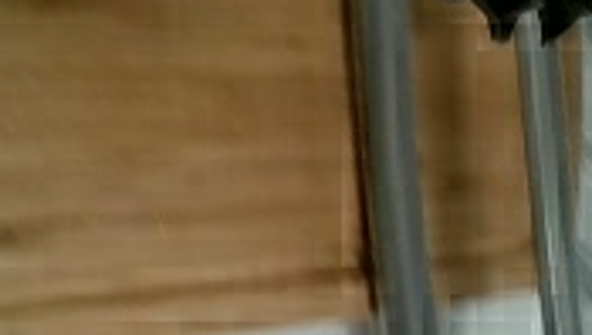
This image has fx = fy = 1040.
**Question:** I'm checking: pixel (153, 316) further than 10 centimetres from the camera?
A: No B: Yes
**Answer:** B

**Question:** Camera-wise, pixel (42, 82) or pixel (448, 113), which is closer?
A: pixel (448, 113) B: pixel (42, 82)
**Answer:** B

**Question:** From where this photo was taken, how far away is pixel (211, 184)?
A: 21.0 centimetres B: 31.7 centimetres
**Answer:** B

**Question:** how much farther is pixel (573, 96) compared to pixel (350, 214)
A: 10.7 centimetres B: 5.9 centimetres C: 19.4 centimetres D: 3.3 centimetres
**Answer:** B

**Question:** Estimate the distance from the camera to pixel (417, 309).
A: 15.1 centimetres B: 32.9 centimetres
**Answer:** B

**Question:** Find the distance between pixel (573, 96) and pixel (350, 214).
A: 5.6 centimetres B: 11.6 centimetres
**Answer:** B

